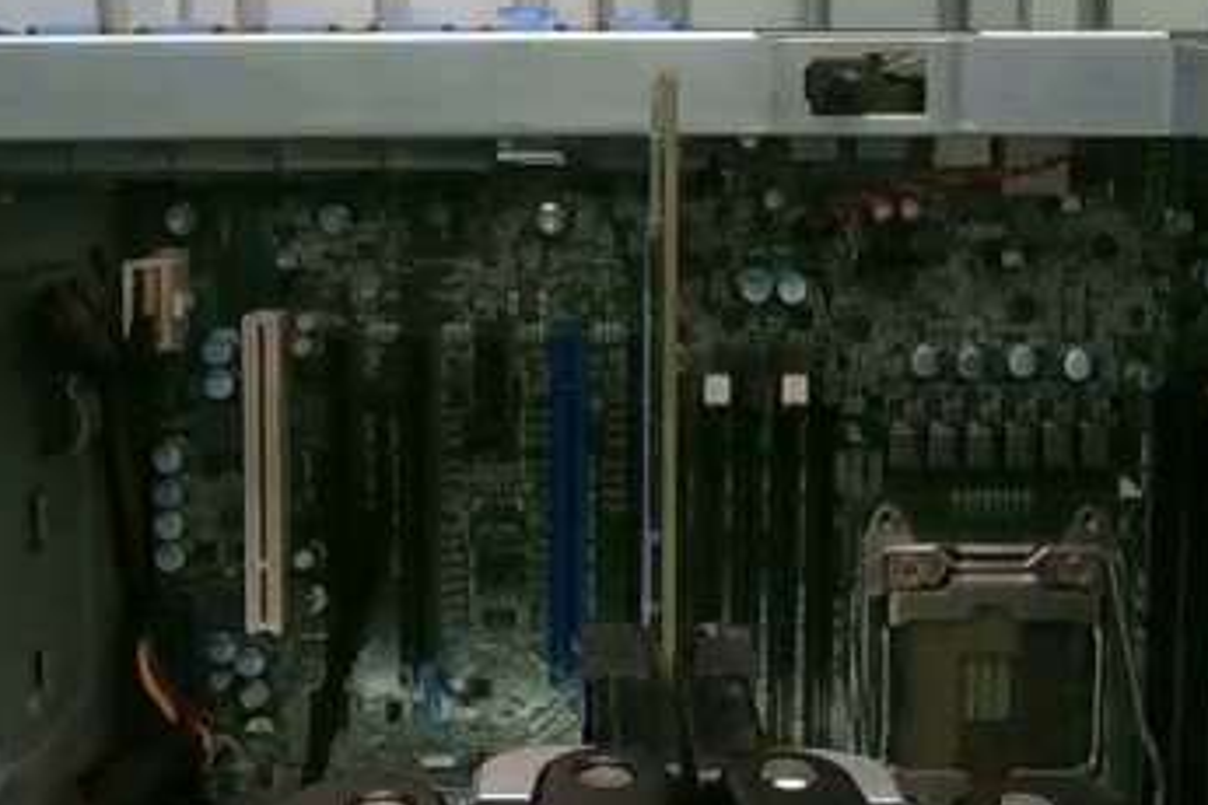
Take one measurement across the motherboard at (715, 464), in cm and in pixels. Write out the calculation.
Physical span ~ 27.4 cm
Opposite edges: (146, 487), (1150, 447)
Apparent span = sqrt((1150 - 146)**2 + (487 - 447)**2) = 1005 px
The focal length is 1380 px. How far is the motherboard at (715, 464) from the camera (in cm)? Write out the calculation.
Depth = focal length * physical span / apparent span = 1380 * 27.4 / 1005 = 37.6 cm
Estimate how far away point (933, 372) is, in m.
0.368
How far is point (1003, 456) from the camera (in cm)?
37.3
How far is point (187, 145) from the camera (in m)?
0.233
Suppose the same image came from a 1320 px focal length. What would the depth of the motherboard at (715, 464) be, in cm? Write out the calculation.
Depth = focal length * physical span / apparent span = 1320 * 27.4 / 1005 = 36.0 cm
